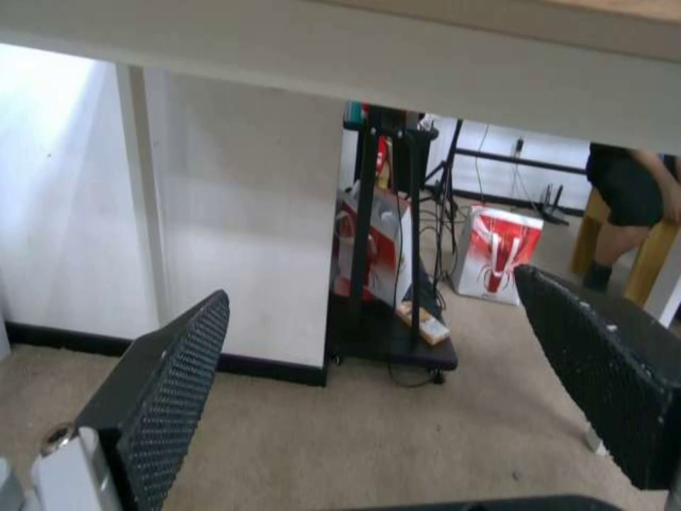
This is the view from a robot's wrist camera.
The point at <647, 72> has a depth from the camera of 187 mm.
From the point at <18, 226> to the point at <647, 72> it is 1239 mm.
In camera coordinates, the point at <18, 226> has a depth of 889 mm.
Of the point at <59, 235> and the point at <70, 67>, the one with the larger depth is the point at <59, 235>.
